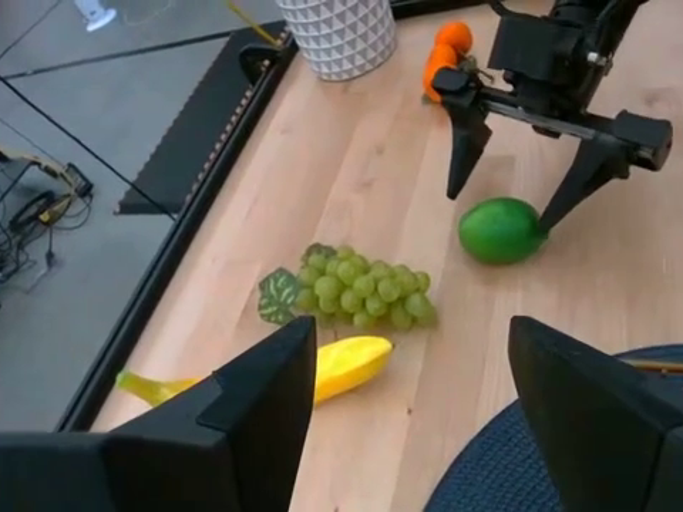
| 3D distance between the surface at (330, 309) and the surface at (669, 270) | 257 mm |
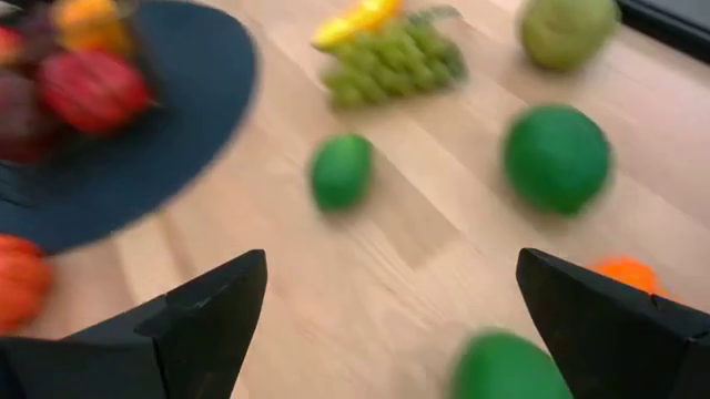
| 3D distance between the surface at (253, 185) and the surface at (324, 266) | 104 mm |
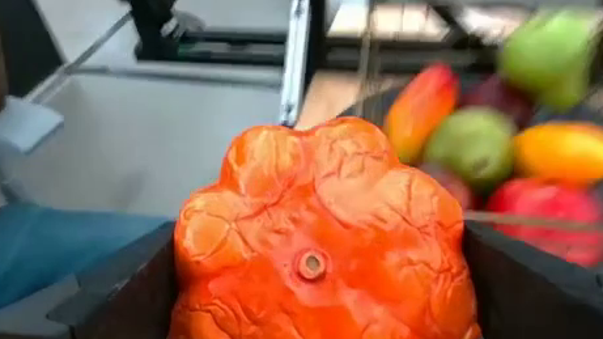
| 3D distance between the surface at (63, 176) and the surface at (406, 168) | 1767 mm |
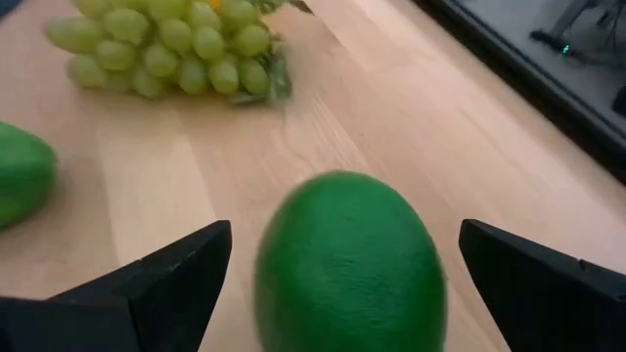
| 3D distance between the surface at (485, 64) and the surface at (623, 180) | 136 mm |
